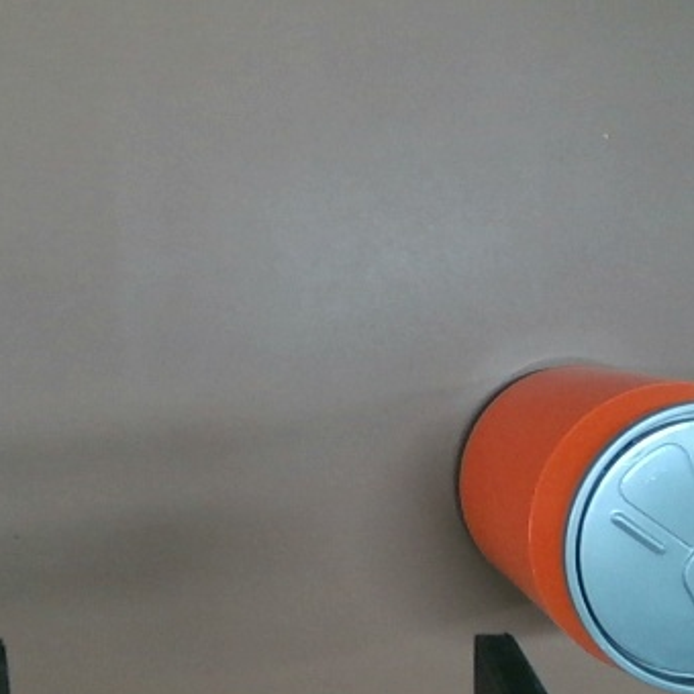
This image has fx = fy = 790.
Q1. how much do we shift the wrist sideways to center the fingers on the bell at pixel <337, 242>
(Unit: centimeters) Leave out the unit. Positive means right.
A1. Not visible.

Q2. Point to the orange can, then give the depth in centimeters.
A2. <658, 531>, 42.8 centimetres

